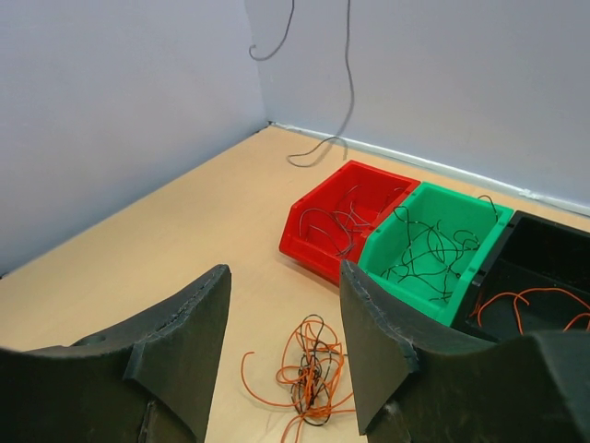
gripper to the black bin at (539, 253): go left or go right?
Easy: right.
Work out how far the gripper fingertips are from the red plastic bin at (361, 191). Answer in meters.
Close to 0.44 m.
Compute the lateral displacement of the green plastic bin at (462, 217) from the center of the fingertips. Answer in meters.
It comes to 0.22 m to the right.
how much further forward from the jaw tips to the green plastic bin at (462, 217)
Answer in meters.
0.23 m forward.
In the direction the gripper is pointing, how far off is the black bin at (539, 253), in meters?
0.17 m or so.
